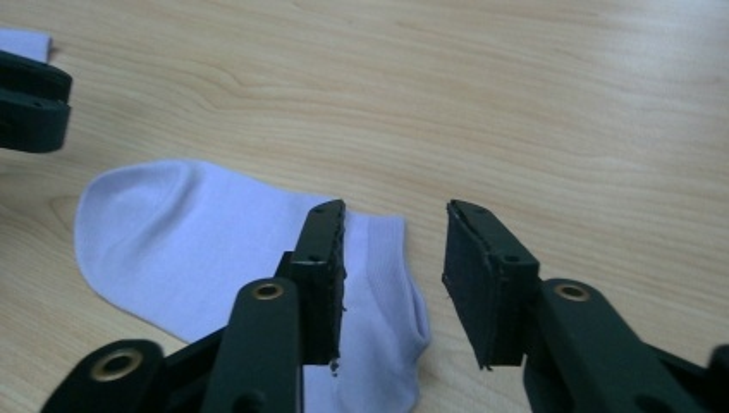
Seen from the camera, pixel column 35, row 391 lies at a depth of 5.6 in.
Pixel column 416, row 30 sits 10.9 in from the camera.
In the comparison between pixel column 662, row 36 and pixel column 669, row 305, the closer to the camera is pixel column 669, row 305.
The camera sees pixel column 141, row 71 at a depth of 10.3 in.
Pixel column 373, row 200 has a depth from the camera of 7.4 in.
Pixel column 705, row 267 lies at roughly 6.2 in from the camera.
